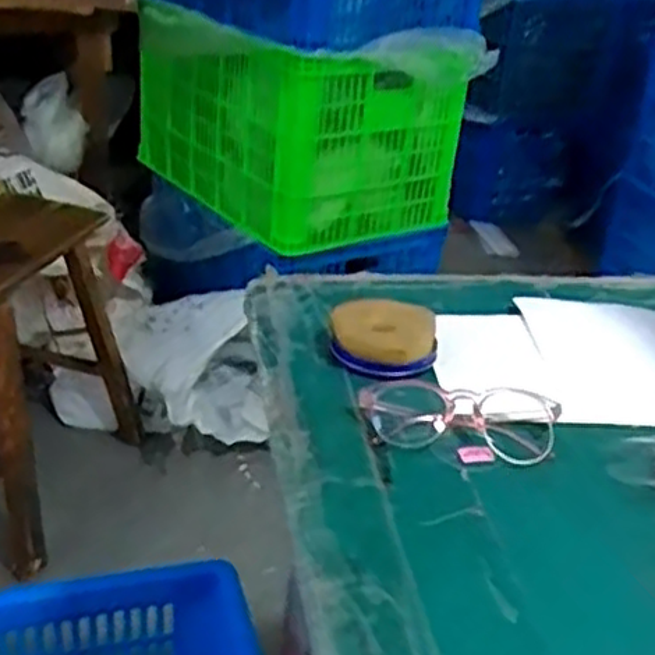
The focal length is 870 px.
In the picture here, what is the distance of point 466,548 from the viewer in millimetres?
460

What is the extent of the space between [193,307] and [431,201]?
55.4 cm

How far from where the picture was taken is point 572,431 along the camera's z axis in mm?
550

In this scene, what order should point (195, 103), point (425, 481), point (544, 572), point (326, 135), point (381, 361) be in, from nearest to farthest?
point (544, 572), point (425, 481), point (381, 361), point (326, 135), point (195, 103)

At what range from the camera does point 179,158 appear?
1.942 metres

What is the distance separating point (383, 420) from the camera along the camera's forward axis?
555 mm

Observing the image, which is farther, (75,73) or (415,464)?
(75,73)

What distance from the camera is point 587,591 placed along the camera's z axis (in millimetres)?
440

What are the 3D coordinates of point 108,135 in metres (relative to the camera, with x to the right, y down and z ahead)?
(-0.511, -0.446, 2.038)

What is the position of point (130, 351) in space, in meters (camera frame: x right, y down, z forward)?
(-0.363, 0.045, 1.621)

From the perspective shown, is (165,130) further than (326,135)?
Yes

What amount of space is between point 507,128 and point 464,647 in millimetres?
2336

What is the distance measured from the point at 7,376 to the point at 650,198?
64.42 inches

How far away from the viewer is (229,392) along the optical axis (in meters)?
1.691

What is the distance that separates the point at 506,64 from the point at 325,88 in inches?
44.53

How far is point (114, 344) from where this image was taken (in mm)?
1656

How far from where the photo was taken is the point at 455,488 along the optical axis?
49.8 centimetres

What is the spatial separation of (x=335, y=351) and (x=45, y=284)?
4.103 ft

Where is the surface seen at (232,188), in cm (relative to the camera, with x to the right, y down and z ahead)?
(-19.0, -27.7, 174.3)

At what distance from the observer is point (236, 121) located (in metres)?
1.675

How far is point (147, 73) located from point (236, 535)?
1.133 m

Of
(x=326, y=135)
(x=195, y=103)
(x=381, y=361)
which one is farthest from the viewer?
(x=195, y=103)

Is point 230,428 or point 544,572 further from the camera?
point 230,428
